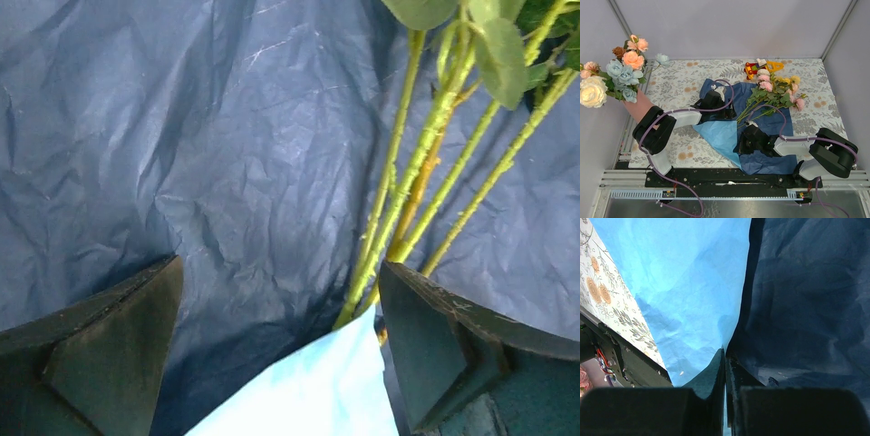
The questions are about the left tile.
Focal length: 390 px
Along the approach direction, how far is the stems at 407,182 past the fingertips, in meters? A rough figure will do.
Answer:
0.04 m more.
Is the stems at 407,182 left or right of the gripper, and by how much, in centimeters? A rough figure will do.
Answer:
Maybe 6 cm to the right.
